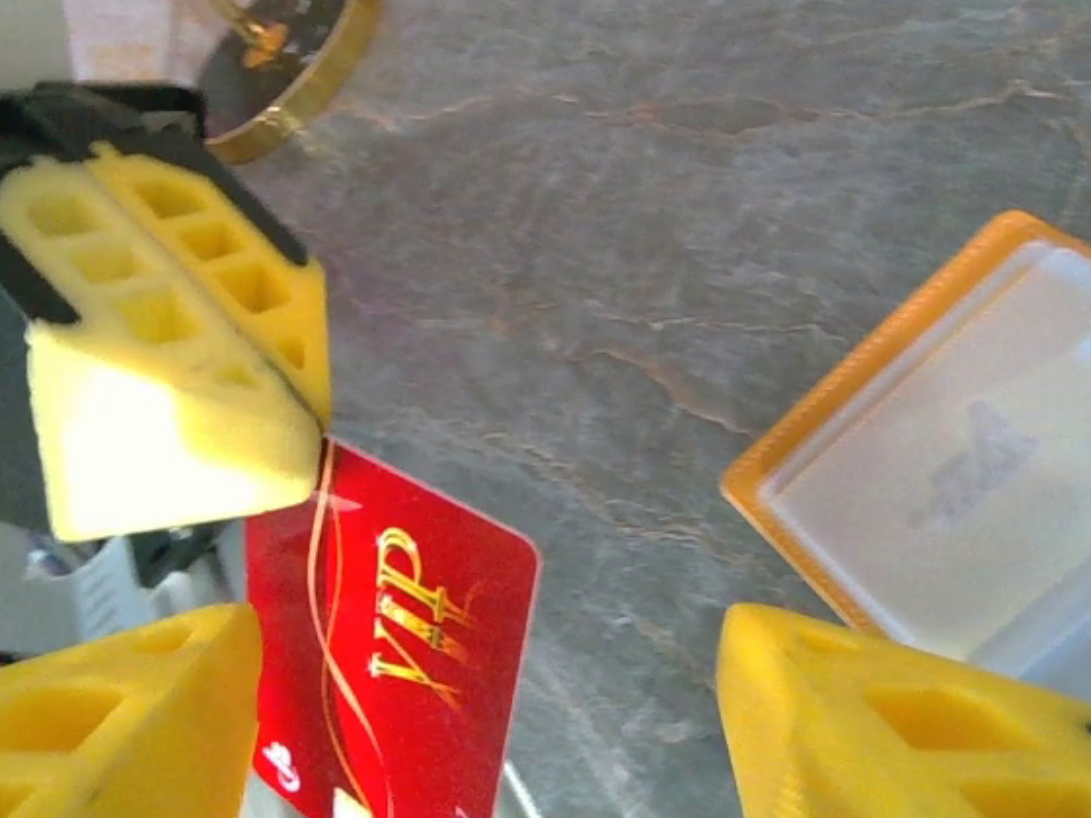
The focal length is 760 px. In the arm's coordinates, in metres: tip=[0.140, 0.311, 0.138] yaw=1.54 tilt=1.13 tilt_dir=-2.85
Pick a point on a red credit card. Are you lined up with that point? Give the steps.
Red credit card: pixel (392, 594)
Spot straight below the gripper: (507, 645)
Offset right in the picture ≈ -0.018 m
Offset up in the picture ≈ 0.008 m
Picture right, in the arm's axes = (cos(yaw), sin(yaw)) = (cos(1.54), sin(1.54)) = (0.031, 1.000)
Picture up, in the arm's axes = (-sin(yaw), cos(yaw)) = (-1.000, 0.031)
Move = offset right · picture right + offset up · picture up = -0.018 · (0.031, 1.000) + 0.008 · (-1.000, 0.031) = (-0.009, -0.018) m
Target = tip + move = (0.140, 0.311) + (-0.009, -0.018) = (0.131, 0.293) m
Length of the move = √((-0.009)² + (-0.018)²) = 0.02012 m
Lined up (within 0.02 m)? 0.02012 ≥ 0.02, so no
